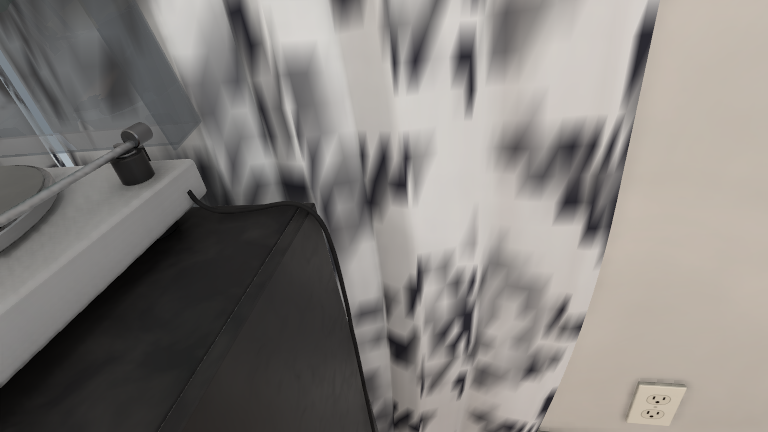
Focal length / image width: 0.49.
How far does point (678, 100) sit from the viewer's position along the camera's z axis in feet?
1.33

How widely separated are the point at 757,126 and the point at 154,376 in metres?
0.59

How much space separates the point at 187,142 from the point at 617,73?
428 millimetres

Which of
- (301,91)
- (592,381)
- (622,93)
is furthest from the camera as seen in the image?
(592,381)

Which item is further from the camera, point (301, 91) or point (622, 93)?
point (301, 91)

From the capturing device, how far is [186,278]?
1.043 feet

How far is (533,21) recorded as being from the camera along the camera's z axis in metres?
0.31

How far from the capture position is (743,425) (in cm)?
67.0

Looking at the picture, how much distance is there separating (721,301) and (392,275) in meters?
0.46

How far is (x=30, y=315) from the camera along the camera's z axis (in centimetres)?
23.9

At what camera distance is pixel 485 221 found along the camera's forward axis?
44.2 centimetres

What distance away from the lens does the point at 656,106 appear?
1.351ft

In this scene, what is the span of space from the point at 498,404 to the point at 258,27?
0.60 metres

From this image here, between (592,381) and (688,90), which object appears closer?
(688,90)

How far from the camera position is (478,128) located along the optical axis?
382mm

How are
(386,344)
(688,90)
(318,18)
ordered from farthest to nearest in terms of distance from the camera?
(386,344) > (688,90) > (318,18)

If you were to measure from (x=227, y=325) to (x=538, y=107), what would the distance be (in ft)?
1.02

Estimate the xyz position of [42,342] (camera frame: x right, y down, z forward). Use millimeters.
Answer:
(-215, 79, 245)

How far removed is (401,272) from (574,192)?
21.4 centimetres

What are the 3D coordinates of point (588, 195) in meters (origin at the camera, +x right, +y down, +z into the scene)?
(0.198, -0.020, 0.377)

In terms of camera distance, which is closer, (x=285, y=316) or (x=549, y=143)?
(x=285, y=316)

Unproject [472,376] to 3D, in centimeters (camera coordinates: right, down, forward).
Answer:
(13.7, 24.9, 60.5)

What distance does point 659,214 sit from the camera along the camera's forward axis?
1.573 ft
